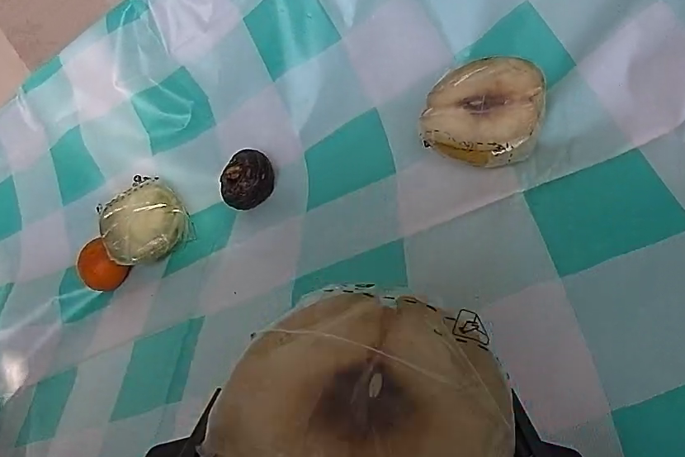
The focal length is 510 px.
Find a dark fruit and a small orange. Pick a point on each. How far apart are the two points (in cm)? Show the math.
Dark fruit: at (248, 174), depth ≈ 31.1 cm
Small orange: at (97, 272), depth ≈ 33.3 cm
Difference across the image ≈ 13.4 cm
Depth difference = 33.3 - 31.1 = 2.2 cm
Straight-line distance = √(difference across the image² + depth difference²) = √(13.4² + 2.2²) = 13.6 cm
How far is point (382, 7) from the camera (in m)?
0.286
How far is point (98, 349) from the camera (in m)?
0.296
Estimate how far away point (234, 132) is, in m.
0.343
